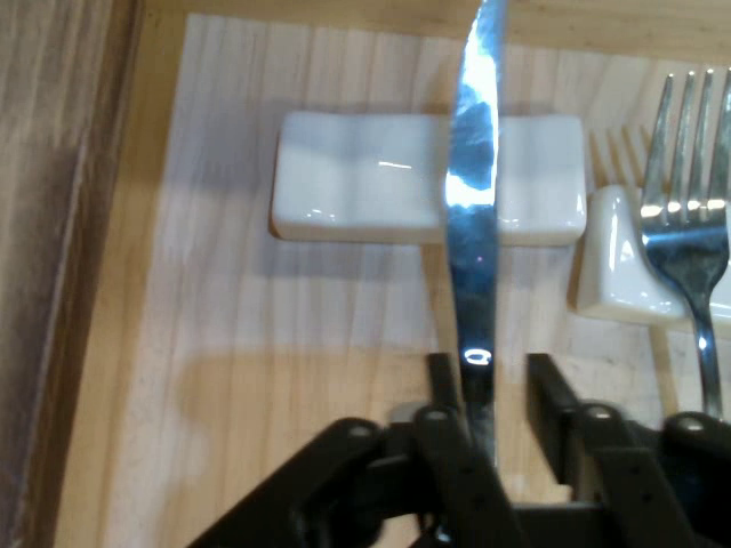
**Question:** Please tell me the depth of the surface at (258, 223) as seen from the camera. I need it in mm.
**Answer:** In this image, the depth of the surface at (258, 223) is roughly 254 millimetres.

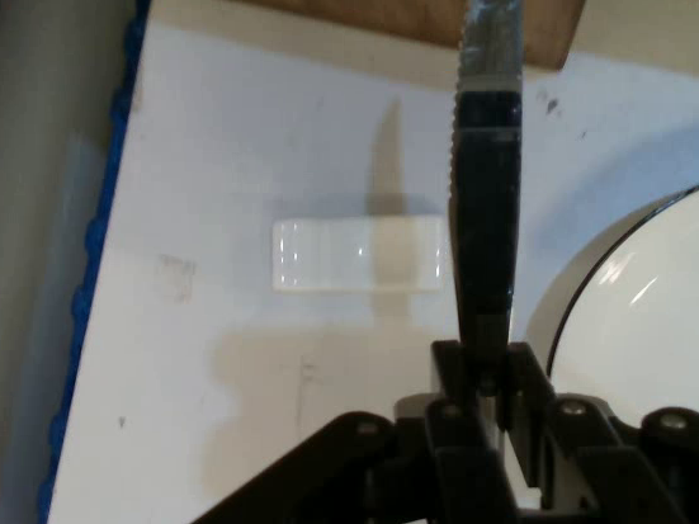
**Question:** Please tell me the depth of the surface at (289, 423) as seen from the camera. I need it in mm.
**Answer:** In this image, the depth of the surface at (289, 423) is roughly 340 millimetres.

